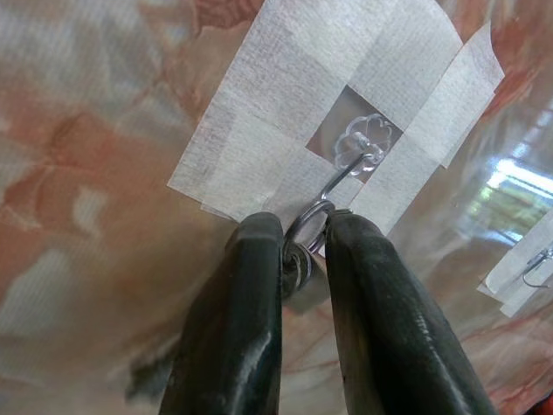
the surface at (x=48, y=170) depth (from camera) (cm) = 8.8
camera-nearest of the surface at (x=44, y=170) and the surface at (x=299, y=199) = surface at (x=44, y=170)
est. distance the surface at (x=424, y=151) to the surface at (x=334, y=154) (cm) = 4.5
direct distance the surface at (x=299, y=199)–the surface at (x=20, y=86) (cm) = 8.6
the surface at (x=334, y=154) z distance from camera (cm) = 12.4
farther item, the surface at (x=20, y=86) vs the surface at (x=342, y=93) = surface at (x=342, y=93)
